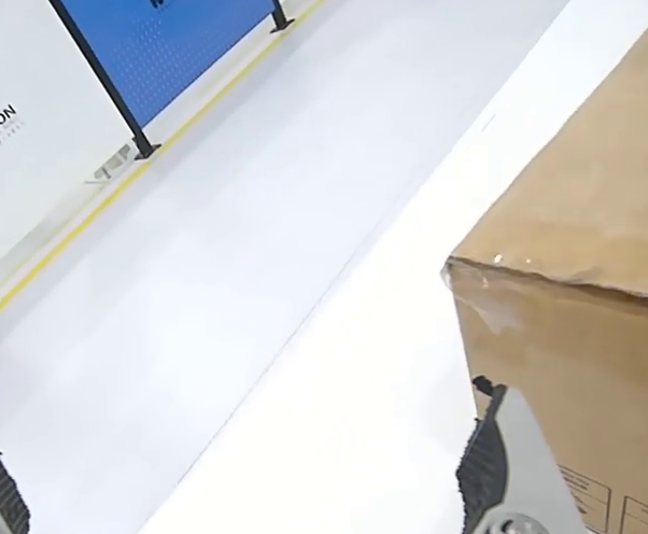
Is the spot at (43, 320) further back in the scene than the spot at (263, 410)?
yes
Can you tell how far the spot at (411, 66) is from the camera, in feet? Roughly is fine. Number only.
8
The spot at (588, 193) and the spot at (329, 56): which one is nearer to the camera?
spot at (588, 193)
